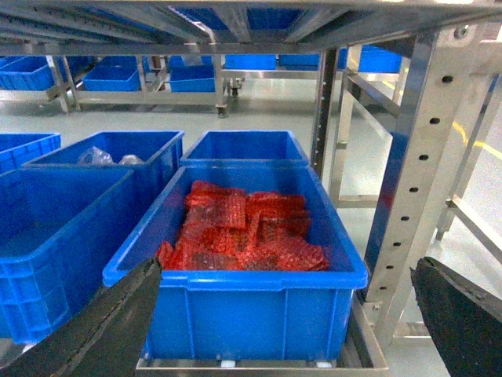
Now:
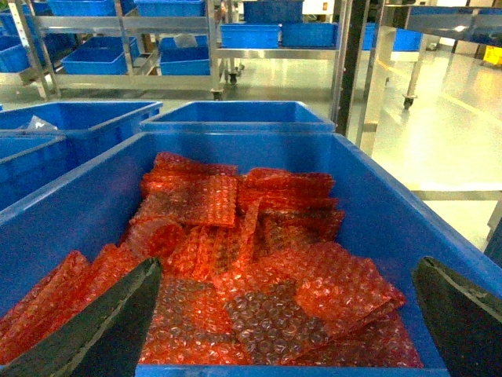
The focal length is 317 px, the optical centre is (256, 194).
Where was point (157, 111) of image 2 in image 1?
[181, 140]
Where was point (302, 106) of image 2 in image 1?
[291, 137]
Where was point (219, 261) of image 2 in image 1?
[237, 247]
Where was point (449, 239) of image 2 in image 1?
[341, 234]
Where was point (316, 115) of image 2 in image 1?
[299, 150]
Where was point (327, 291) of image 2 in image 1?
[291, 259]
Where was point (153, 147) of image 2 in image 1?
[190, 176]
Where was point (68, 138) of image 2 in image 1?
[134, 170]
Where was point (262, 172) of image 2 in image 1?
[261, 194]
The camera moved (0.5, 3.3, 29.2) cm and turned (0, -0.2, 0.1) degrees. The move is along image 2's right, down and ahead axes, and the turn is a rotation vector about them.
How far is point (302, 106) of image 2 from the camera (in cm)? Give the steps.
Match in image 1: (291, 137)
Lens distortion: small
Without the rotation = (291, 137) rotated by (0, 0.2, -0.1) degrees = (292, 137)
Parallax in y = 137 - 106 = 31 px
Pixels from centre = 137 - 194 = -57 px
Depth = (focal length · move down - pixels from centre · move ahead) / parallax = (317 · 3.3 - (-57) · 29.2) / 31 = (1046.1 - (-1664.4)) / 31 = 2710.5 / 31 = 87.4 cm
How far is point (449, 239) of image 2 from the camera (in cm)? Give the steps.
Match in image 1: (341, 234)
Lens distortion: small
Without the rotation = (341, 234) rotated by (0, 0.2, -0.1) degrees = (342, 234)
Parallax in x = 342 - 449 = -107 px
Pixels from centre = 342 - 256 = 86 px
Depth = (focal length · move right - pixels from centre · move ahead) / parallax = (317 · 0.5 - 86 · 29.2) / (-107) = (158.5 - 2511.2) / (-107) = -2352.7 / (-107) = 22.0 cm
